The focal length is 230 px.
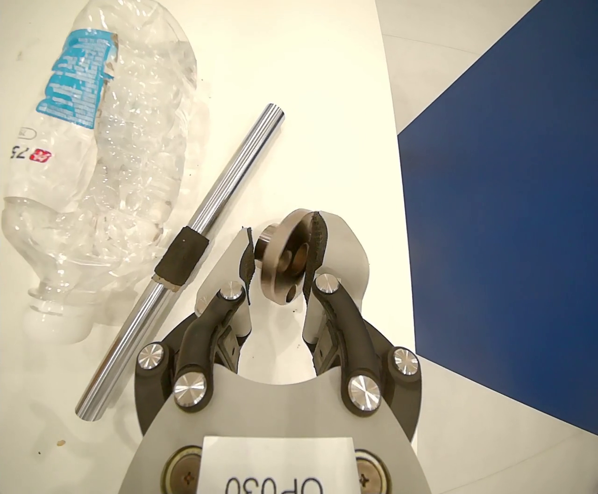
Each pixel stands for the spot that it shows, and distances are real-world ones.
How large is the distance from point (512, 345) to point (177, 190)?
52.7 cm

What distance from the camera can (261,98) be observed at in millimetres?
175

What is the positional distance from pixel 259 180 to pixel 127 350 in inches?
5.31

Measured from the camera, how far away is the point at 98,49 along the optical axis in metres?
0.10

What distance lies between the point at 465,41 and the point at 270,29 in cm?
156.4

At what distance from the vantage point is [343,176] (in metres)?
0.17

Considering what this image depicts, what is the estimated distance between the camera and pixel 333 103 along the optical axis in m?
0.18

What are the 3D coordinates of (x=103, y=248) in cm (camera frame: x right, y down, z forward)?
(-9.4, 0.2, 11.9)

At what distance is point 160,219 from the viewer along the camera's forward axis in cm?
13.3

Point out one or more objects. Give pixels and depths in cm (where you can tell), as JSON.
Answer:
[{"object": "crushed clear plastic bottle", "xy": [107, 154]}, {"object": "steel rod", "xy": [224, 177], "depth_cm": 15.0}, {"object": "round metal flange", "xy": [280, 262]}]

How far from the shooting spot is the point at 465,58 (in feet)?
3.34

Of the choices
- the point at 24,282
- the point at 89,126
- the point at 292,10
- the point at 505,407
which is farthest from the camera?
the point at 505,407

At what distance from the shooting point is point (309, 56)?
7.25 inches

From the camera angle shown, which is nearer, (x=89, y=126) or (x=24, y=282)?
(x=89, y=126)

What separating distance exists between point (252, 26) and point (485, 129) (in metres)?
0.45

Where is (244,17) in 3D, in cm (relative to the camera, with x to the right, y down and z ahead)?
(-3.3, -19.6, 18.2)

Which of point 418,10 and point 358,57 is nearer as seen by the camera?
point 358,57

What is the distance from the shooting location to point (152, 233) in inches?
5.11
